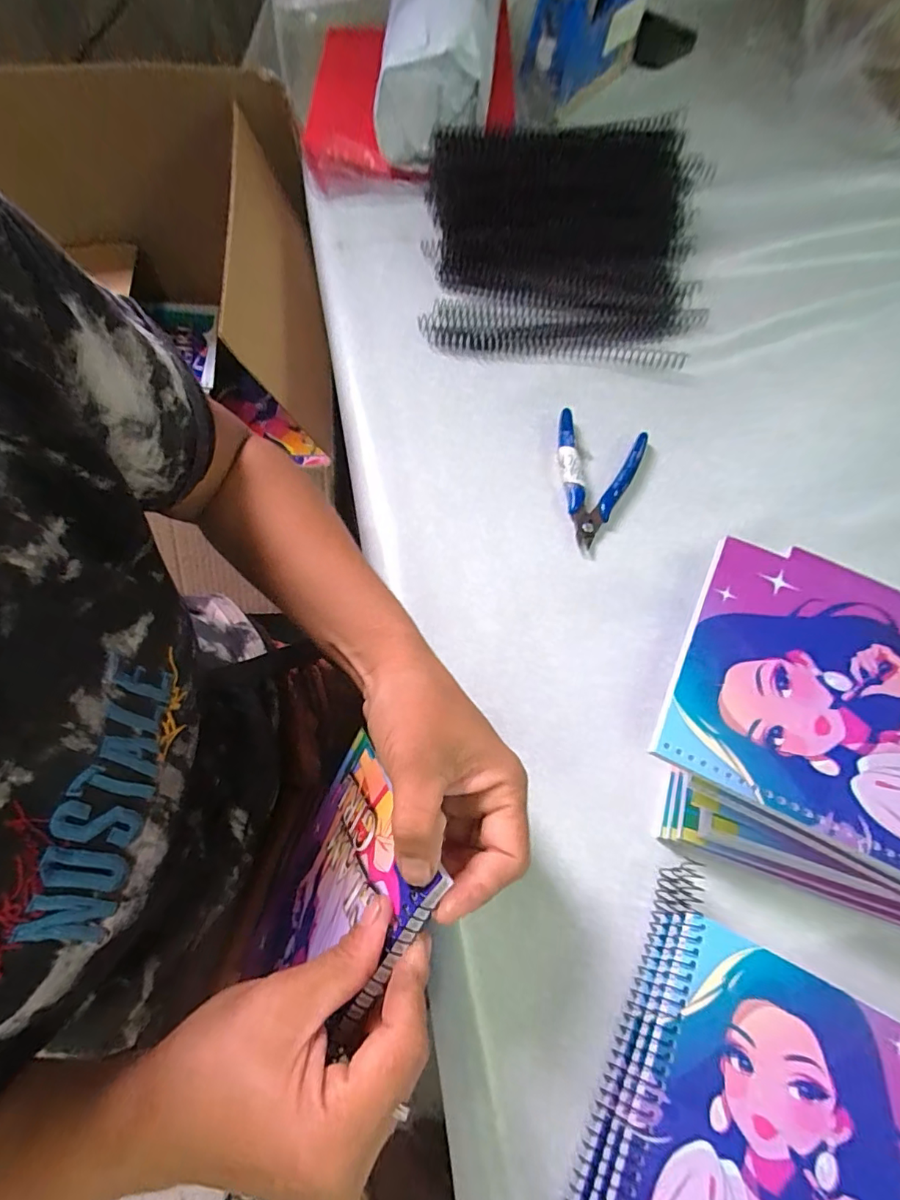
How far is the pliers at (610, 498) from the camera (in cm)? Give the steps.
Edges: (564, 408), (587, 554)
Actual size across the line of sight ≈ 11.4 cm
Size in the image = √((587 - 564)² + (554 - 408)²) = 148 px
Focal length ≈ 500 px
Depth = focal length × actual size / size in the image = 500 × 11.4 / 148 = 38.5 cm
